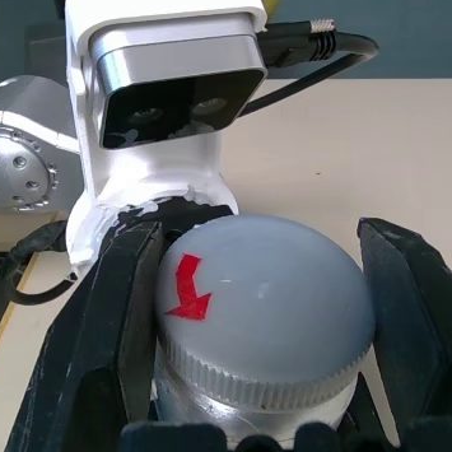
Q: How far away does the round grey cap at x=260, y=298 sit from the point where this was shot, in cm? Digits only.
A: 10.3
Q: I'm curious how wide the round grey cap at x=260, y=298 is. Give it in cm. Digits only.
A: 4.6
